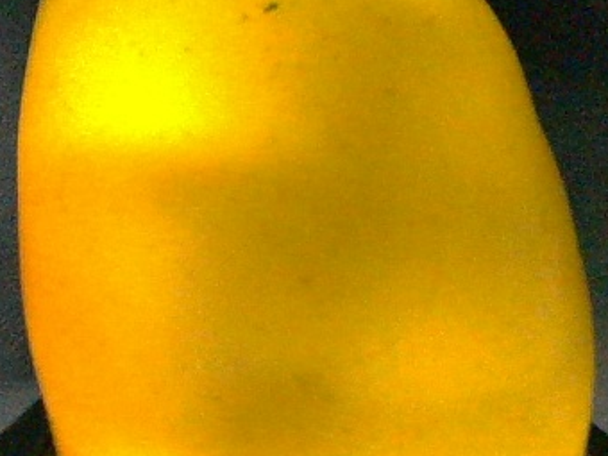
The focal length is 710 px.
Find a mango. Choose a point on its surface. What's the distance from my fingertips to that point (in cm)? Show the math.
Where the fingertips would meet: at (276, 398), depth: about 10.0 cm
Mango: at (310, 263), depth: about 6.1 cm
Ahead = object depth - fingertip depth = 6.1 - 10.0 = -3.9 cm
Right of the fingertips: about 0.0 cm
Down from the fingertips: about -2.0 cm
Straight-line distance = sqrt(ahead^2 + right^2 + down^2) = sqrt((-3.9)^2 + 0.0^2 + (-2.0)^2) = 4.4 cm
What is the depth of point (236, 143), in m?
0.061
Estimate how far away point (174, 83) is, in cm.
6.3
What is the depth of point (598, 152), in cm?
10.8
